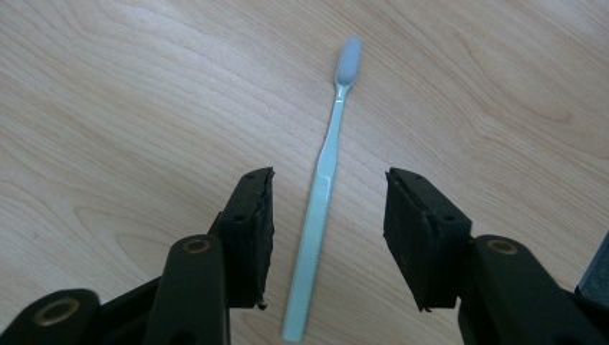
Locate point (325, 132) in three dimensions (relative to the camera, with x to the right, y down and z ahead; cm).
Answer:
(1.3, -2.5, 19.6)

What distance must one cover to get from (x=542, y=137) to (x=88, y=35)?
11.65 inches

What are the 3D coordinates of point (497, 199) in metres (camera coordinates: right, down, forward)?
(0.128, 0.018, 0.205)

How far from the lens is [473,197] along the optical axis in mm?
204

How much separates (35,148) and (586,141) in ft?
1.151

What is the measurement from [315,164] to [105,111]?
0.425 feet

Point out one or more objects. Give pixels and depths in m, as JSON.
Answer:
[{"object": "pale toothbrush", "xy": [321, 209], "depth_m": 0.192}]

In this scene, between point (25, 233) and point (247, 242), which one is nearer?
point (247, 242)

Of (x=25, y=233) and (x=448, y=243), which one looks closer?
(x=448, y=243)

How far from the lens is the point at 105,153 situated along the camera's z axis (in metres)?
0.184

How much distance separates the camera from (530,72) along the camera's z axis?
20.9 cm

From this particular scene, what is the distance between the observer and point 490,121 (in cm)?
20.6

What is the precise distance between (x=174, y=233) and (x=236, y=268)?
0.128m

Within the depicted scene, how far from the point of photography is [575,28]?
212 mm

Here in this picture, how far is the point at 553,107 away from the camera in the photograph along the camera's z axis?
0.210 meters

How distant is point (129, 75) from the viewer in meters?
0.187

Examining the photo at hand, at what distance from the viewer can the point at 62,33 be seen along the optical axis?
184mm
